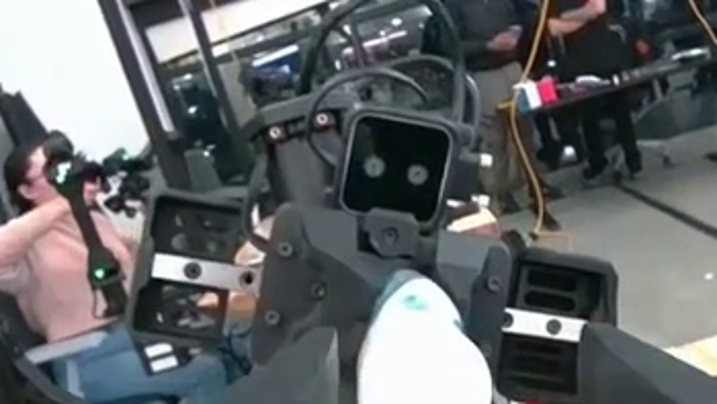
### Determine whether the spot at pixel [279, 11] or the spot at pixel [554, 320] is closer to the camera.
the spot at pixel [554, 320]

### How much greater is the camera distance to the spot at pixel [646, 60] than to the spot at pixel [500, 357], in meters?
4.03 m

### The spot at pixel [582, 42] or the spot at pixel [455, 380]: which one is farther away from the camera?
the spot at pixel [582, 42]

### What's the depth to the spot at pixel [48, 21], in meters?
3.98 m

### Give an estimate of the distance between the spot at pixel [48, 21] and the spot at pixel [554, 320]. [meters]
4.28 m

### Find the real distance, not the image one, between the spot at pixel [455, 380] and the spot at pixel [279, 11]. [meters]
5.03 m

